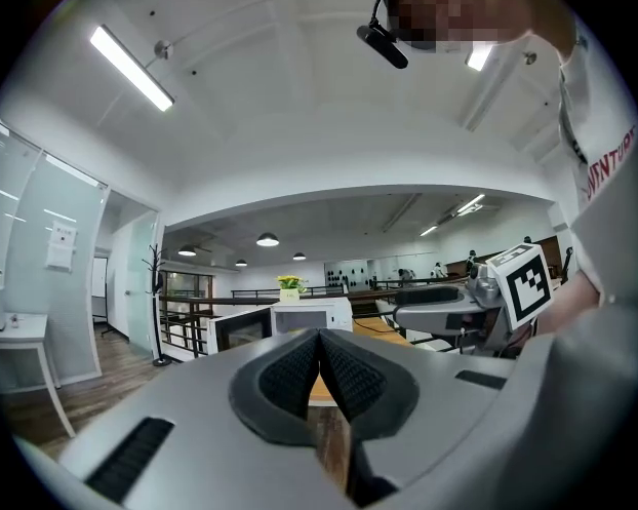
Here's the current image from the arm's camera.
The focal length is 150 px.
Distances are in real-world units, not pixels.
The distance of point (224, 129) from point (430, 267) is about 7.24 m.
In the comparison between point (224, 129) and point (430, 267), the closer to the camera is point (224, 129).
The image puts point (253, 287) at a depth of 6.06 m.
